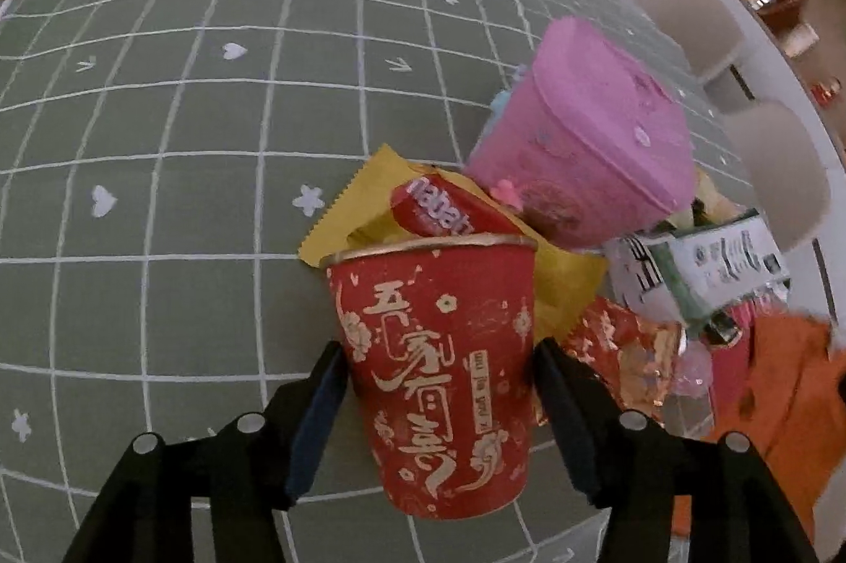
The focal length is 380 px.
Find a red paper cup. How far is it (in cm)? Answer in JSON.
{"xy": [434, 316], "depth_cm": 9.1}
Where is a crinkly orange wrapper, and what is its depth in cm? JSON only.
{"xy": [396, 198], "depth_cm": 15.6}
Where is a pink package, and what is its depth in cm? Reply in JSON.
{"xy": [591, 143], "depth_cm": 11.2}
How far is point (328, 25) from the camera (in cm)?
19.5
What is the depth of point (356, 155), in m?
0.17
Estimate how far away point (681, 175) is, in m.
0.12
